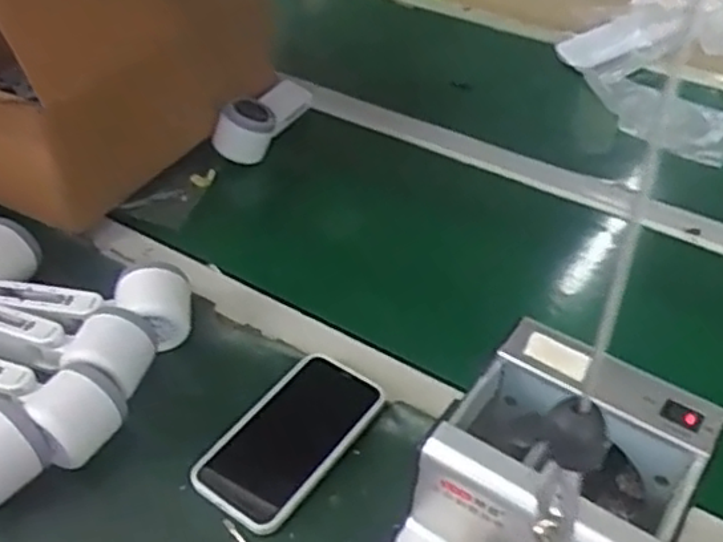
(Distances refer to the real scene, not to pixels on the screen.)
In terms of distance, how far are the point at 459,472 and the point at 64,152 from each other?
483mm

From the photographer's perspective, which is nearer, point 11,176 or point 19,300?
point 19,300

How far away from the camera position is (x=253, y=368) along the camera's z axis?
625 millimetres

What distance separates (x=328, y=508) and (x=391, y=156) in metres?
0.466

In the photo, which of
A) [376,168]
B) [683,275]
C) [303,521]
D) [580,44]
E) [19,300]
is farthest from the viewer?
[580,44]

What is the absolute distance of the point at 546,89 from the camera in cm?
106.1

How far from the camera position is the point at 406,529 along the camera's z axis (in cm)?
44.9

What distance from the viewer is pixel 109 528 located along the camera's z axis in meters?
0.533

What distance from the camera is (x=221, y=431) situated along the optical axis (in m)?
0.579

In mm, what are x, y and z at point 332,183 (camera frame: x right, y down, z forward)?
(-32, -97, 895)

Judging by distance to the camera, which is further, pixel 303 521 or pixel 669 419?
pixel 303 521

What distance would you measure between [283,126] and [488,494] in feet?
1.990

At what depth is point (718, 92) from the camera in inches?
41.64

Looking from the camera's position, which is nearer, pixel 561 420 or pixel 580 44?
pixel 561 420

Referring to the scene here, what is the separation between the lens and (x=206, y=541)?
0.527 m

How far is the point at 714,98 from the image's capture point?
3.417ft

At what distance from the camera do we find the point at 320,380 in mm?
615

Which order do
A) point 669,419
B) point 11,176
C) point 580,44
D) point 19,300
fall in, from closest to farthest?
point 669,419
point 19,300
point 11,176
point 580,44

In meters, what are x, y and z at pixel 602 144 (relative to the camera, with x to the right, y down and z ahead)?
(0.287, -0.151, 0.964)

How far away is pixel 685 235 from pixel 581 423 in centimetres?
67.6

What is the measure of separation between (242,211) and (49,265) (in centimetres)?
22.5

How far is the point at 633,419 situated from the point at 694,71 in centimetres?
80.3

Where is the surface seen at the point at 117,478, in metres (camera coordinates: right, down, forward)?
(-0.171, 0.146, 0.555)
